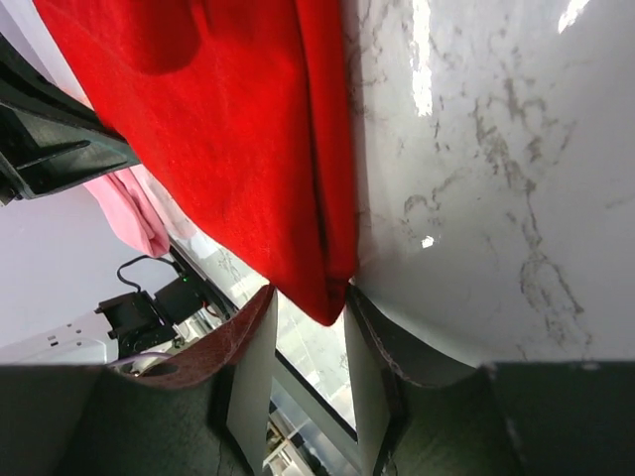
**Should the end effector go left or right so it's aligned with the red cloth near column 223, row 91? Reply in plain English.**
From the hand's current position, the red cloth near column 223, row 91 is to the left.

**What's the approach distance from the fingertips to the red cloth near column 223, row 91, in cm? Reply in plain English.**
In the pointing direction, the distance still to close between the jaws and the red cloth near column 223, row 91 is 1.5 cm.

